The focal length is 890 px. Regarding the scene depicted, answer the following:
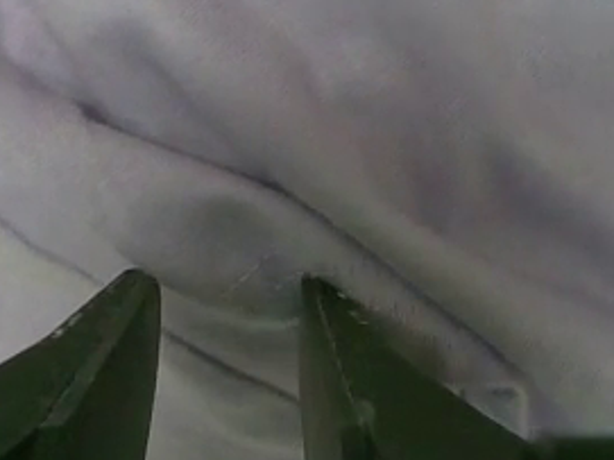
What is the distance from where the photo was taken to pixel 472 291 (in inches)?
6.02

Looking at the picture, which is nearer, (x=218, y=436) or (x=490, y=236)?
(x=490, y=236)

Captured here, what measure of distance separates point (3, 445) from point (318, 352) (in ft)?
0.14

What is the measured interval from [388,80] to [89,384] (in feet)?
0.24

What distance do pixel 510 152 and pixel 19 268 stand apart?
0.319 ft

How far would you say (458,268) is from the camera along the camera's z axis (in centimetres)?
15.2

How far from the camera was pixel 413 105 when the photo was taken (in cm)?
14.4

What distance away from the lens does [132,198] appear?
0.15m

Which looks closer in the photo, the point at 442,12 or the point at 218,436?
the point at 442,12

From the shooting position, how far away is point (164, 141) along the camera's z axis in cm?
15.4

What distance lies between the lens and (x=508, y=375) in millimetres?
160

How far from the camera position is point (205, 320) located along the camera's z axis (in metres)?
0.16

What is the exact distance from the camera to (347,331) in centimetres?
11.6

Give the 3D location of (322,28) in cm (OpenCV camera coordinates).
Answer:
(0.2, -3.2, 14.1)

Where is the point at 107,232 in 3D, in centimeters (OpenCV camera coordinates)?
(-3.6, 0.0, 15.9)

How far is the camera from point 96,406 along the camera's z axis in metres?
0.09

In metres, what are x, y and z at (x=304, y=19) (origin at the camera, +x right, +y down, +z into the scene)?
(0.000, -0.034, 0.141)

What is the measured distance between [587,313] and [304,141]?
0.06 meters

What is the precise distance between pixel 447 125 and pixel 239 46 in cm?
3.6
